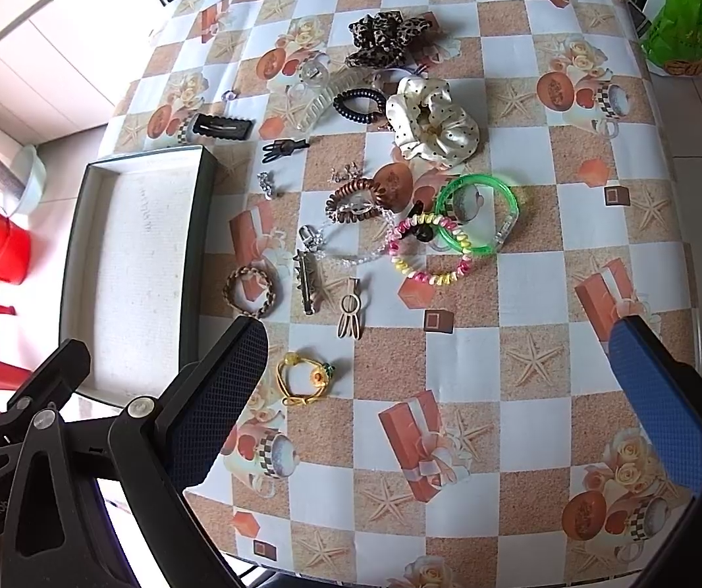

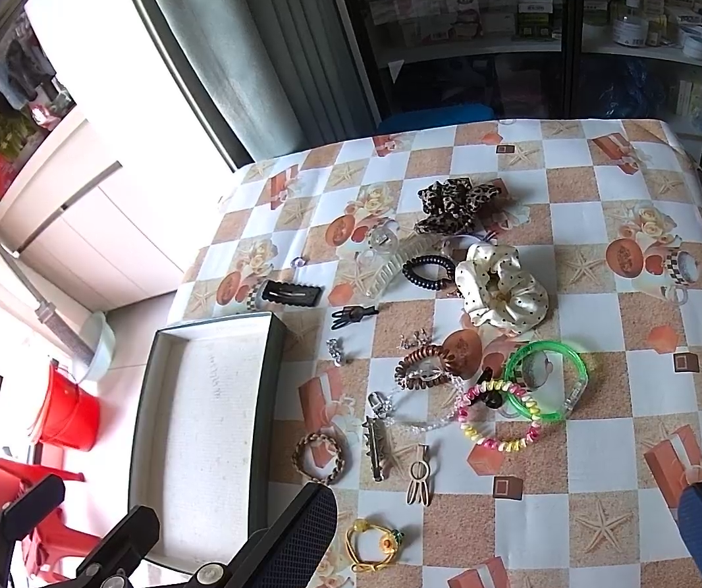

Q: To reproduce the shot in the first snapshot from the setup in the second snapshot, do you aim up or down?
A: Down
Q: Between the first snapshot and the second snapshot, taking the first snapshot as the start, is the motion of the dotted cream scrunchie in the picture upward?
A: No
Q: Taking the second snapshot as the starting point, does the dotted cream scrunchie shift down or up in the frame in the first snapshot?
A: Up
